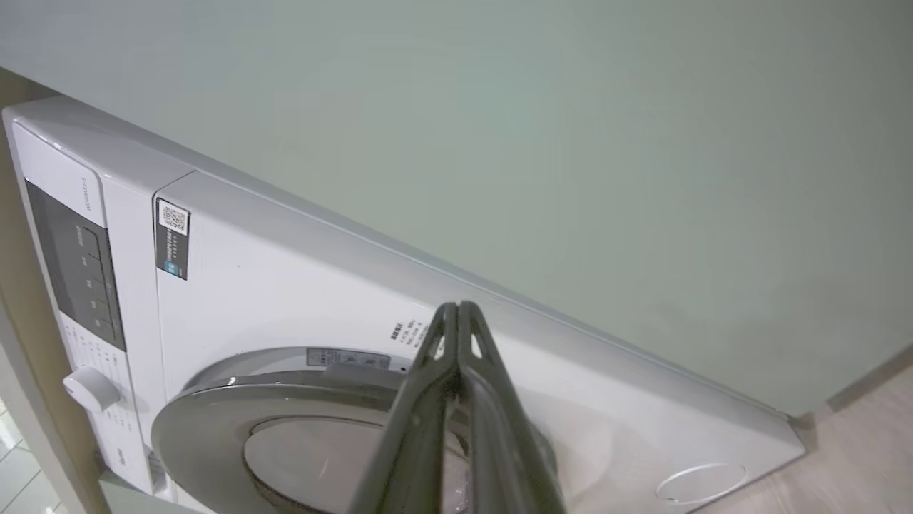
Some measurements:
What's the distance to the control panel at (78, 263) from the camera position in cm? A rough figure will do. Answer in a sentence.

By my estimate, the control panel at (78, 263) is 30 centimetres from the camera.

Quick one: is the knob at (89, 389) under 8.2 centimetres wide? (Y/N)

Y

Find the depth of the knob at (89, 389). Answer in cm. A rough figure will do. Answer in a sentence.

In this image, the depth of the knob at (89, 389) is roughly 38 centimetres.

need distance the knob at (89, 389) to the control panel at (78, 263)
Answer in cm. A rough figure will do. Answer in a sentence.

The vector from the knob at (89, 389) to the control panel at (78, 263) has a length of 18 centimetres.

